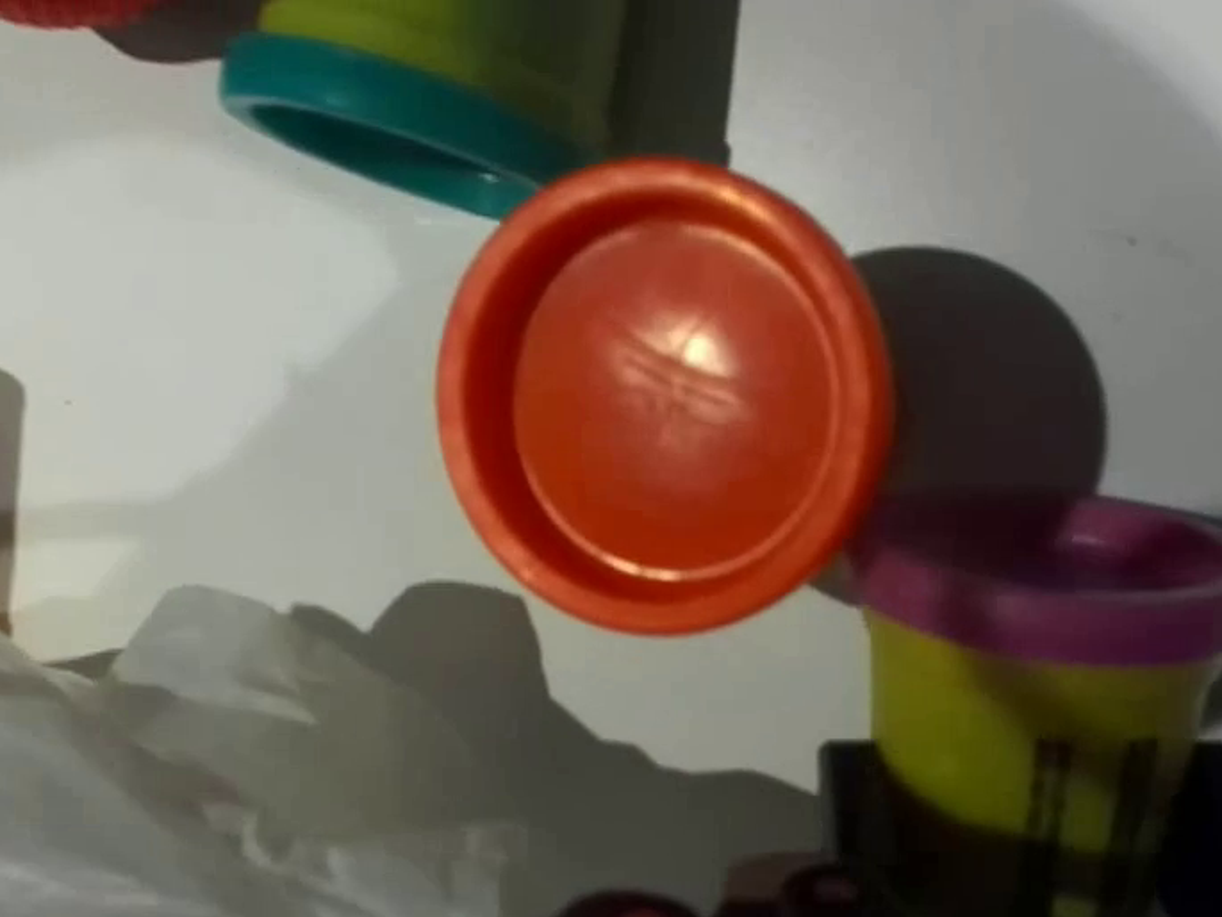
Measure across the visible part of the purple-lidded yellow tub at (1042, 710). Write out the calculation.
True size ≈ 3.9 cm
Opposite edges: (868, 668), (1178, 788)
Apparent size = √((1178 - 868)² + (788 - 668)²) = 332 px
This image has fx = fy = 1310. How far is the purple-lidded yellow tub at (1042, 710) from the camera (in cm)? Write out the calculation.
Depth = focal length × true size / apparent size = 1310 × 3.9 / 332 = 15.4 cm
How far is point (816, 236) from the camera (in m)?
0.141
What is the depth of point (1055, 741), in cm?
14.5
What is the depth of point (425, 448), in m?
0.213
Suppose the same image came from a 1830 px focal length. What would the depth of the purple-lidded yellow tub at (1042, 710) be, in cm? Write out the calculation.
Depth = focal length × true size / apparent size = 1830 × 3.9 / 332 = 21.5 cm
